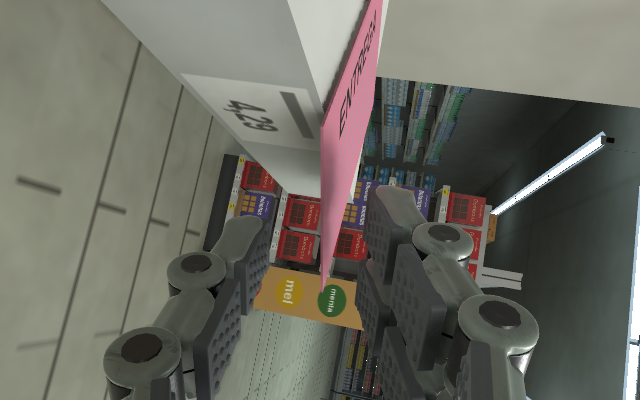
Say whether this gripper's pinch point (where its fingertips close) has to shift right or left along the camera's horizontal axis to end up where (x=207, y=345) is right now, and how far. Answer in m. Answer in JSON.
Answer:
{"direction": "left", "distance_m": 0.022}

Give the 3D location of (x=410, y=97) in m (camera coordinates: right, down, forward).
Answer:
(1.579, -1.788, 8.226)

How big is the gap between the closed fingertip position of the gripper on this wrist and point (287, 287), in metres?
2.494

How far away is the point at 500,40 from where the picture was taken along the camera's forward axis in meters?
1.402

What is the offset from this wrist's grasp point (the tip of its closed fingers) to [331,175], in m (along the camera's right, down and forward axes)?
(0.005, -0.026, 0.005)

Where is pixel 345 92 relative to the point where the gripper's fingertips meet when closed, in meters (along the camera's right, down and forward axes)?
(0.010, -0.052, 0.006)

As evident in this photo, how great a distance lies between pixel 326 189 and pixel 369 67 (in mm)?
90

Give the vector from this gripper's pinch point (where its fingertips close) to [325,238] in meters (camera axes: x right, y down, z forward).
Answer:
(0.003, -0.005, 0.015)

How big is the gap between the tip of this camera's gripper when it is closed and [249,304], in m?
0.025

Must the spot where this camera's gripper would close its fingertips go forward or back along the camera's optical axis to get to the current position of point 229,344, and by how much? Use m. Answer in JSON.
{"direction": "back", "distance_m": 0.032}

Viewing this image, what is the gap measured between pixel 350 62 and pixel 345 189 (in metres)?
0.060

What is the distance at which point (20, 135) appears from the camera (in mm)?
1343

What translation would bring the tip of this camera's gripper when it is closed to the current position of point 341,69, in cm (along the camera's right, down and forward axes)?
(0.8, -6.0, 0.6)

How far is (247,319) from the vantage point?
3997mm

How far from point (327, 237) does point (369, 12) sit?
8.7 centimetres

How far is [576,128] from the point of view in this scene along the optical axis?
714.9 cm

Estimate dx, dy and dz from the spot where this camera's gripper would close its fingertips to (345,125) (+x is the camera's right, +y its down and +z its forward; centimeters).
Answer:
(1.0, -4.4, 1.8)

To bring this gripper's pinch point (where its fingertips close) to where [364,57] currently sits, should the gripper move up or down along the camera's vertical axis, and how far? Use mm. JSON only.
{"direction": "up", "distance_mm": 74}

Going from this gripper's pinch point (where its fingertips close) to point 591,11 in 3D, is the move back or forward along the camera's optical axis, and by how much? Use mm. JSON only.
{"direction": "forward", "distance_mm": 1053}

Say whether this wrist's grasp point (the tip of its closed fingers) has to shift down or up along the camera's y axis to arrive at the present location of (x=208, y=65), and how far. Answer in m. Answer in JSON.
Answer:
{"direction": "up", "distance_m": 0.050}
